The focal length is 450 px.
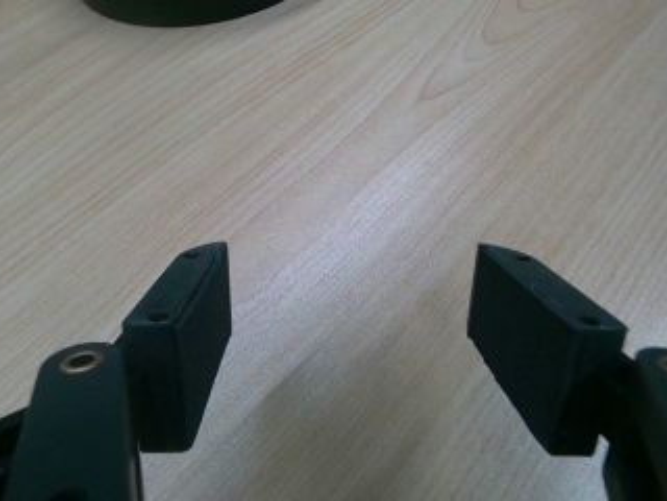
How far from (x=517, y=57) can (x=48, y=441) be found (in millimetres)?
206

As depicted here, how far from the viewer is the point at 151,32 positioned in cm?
21.2

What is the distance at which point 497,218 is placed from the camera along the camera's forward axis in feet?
0.490

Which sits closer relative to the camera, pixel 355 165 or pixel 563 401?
pixel 563 401

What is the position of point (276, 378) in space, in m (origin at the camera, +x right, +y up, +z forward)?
(-0.016, -0.035, 0.123)

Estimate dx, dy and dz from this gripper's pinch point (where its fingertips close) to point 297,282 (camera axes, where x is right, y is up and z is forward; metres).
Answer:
(-0.015, -0.002, 0.025)

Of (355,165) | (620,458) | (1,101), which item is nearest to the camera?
(620,458)

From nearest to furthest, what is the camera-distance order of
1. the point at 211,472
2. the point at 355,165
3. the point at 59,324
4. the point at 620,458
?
the point at 620,458
the point at 211,472
the point at 59,324
the point at 355,165

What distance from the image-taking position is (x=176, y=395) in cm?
7.1

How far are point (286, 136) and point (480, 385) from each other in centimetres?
11.0

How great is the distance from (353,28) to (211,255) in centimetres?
15.8

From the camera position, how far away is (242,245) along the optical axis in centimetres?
14.7

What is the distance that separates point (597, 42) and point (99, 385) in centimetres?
22.2

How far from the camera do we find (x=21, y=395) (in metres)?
0.122

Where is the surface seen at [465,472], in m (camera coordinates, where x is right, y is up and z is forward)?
(0.032, -0.054, 0.110)

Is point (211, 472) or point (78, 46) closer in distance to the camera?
point (211, 472)

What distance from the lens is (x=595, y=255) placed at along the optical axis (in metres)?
0.141

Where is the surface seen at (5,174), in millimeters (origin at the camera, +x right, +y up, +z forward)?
(-127, 29, 166)

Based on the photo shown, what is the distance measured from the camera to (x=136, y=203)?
0.157 m

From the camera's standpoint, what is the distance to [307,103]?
0.597 ft

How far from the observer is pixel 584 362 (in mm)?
69

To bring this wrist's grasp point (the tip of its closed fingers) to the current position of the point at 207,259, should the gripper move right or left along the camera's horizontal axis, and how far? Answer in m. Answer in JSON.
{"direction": "left", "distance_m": 0.029}

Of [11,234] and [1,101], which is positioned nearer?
[11,234]

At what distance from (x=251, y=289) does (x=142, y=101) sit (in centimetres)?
10.5

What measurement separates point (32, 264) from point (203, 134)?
0.076 meters

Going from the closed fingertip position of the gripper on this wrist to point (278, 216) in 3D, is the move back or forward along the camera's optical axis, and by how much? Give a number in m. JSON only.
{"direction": "forward", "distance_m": 0.038}

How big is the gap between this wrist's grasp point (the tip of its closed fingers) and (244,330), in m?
0.037
